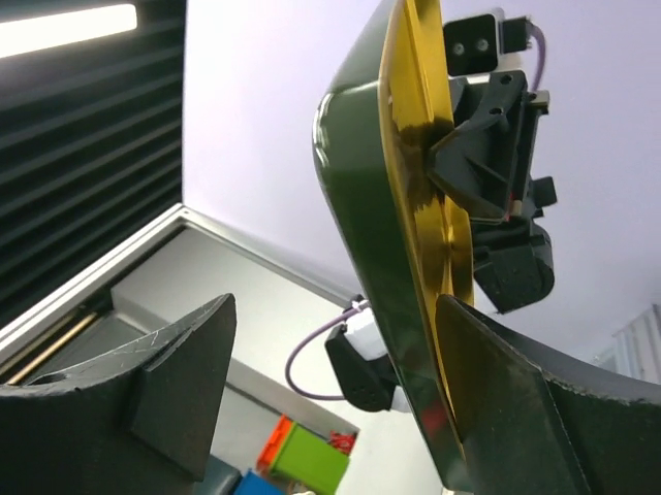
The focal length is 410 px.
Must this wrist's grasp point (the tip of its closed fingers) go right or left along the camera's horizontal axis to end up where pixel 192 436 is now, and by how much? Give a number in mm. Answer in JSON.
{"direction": "left", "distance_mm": 36}

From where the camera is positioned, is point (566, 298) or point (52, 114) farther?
point (52, 114)

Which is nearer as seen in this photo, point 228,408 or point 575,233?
point 575,233

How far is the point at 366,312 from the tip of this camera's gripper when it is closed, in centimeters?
35.0

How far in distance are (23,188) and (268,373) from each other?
1.389 m

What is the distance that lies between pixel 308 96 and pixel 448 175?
0.518m

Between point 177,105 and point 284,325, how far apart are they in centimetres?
136.9

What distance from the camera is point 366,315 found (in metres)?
0.491

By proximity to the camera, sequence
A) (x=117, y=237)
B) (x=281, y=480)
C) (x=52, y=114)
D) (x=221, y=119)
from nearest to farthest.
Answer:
(x=221, y=119)
(x=52, y=114)
(x=281, y=480)
(x=117, y=237)

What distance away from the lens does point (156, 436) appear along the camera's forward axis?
0.277 feet

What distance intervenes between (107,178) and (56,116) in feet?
1.418

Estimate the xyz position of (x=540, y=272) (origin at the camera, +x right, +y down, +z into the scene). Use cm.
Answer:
(17.9, 1.7, 35.8)

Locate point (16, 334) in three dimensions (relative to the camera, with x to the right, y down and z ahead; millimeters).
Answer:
(-498, 125, 619)

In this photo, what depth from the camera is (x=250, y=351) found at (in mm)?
2262

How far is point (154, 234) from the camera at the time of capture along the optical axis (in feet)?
2.775

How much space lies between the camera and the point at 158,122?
2091mm

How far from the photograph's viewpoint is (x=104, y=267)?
29.45 inches

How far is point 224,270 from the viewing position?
257.0cm

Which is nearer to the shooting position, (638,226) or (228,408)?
(638,226)

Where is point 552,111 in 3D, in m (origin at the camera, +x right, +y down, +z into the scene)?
(0.287, -0.191, 0.541)

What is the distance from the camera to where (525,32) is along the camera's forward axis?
0.288 meters

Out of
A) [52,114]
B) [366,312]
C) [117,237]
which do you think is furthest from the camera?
[117,237]

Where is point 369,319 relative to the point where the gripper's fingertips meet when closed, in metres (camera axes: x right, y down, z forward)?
(0.038, 0.060, 0.335)

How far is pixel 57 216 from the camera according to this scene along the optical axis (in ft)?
5.641

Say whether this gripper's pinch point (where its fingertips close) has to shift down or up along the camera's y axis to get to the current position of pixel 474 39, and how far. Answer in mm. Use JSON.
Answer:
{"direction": "up", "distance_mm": 176}

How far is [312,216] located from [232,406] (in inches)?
69.34

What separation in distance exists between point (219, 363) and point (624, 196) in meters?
0.636
